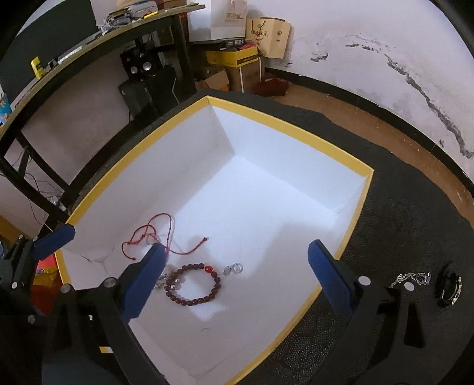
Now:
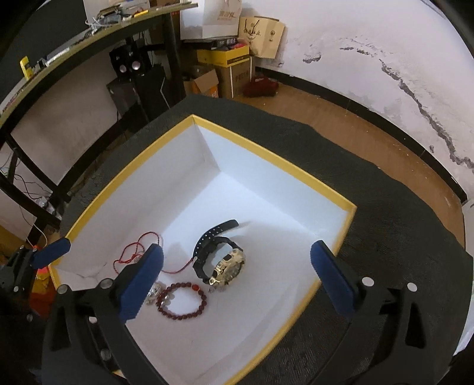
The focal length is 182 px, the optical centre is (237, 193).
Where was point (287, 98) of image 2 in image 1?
[297, 97]
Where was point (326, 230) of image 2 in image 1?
[344, 205]
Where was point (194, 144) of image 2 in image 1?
[208, 126]
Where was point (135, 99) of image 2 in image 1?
[147, 99]
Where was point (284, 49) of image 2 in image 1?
[291, 48]
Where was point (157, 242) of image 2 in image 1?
[169, 223]
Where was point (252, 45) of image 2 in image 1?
[260, 46]
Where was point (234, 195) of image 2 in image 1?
[250, 175]
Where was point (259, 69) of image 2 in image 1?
[268, 70]
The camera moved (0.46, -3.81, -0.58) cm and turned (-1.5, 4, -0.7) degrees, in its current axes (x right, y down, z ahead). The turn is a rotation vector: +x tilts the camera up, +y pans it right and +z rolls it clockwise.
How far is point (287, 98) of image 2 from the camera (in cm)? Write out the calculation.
In image 1: (297, 97)
Lens distortion: too large to triangulate
Estimated depth ~ 122.8 cm
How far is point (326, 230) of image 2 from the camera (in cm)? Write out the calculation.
In image 1: (344, 205)
Lens distortion: too large to triangulate
Estimated depth ~ 22.5 cm
